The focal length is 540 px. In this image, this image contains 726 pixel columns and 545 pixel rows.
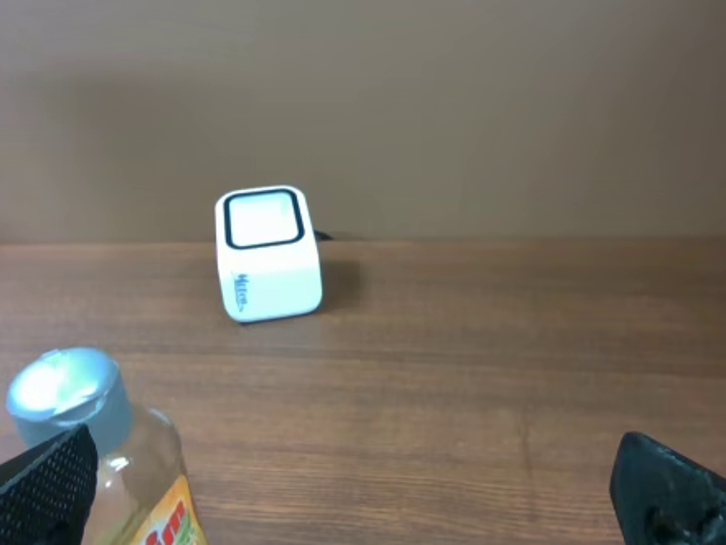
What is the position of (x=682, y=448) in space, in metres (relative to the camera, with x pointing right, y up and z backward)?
(0.199, -0.109, -0.336)

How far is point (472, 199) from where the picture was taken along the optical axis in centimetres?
60.2

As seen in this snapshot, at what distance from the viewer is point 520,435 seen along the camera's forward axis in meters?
0.351

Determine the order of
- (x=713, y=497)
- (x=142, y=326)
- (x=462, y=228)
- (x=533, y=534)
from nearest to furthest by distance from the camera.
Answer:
(x=713, y=497)
(x=533, y=534)
(x=142, y=326)
(x=462, y=228)

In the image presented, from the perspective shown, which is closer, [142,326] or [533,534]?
[533,534]

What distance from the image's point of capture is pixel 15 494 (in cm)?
7.3

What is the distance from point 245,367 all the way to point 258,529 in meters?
0.152

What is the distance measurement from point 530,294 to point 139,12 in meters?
0.485

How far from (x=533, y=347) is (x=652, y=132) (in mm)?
282

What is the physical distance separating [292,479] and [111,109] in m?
0.473

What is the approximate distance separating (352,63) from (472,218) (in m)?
0.217

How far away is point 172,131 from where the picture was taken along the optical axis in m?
0.598

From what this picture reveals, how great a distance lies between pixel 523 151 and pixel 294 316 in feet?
0.981

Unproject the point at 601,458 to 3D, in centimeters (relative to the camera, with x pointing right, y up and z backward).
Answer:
(14.6, -11.4, -33.2)

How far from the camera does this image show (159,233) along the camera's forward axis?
66.4 centimetres

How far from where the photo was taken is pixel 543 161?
0.573m

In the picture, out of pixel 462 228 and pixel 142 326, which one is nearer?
pixel 142 326

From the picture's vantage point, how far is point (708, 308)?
0.475m

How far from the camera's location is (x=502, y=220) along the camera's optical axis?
61.1cm

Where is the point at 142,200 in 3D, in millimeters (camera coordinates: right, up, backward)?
(-268, 88, -644)

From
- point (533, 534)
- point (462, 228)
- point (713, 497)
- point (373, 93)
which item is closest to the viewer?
point (713, 497)

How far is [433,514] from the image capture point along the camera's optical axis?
302 millimetres
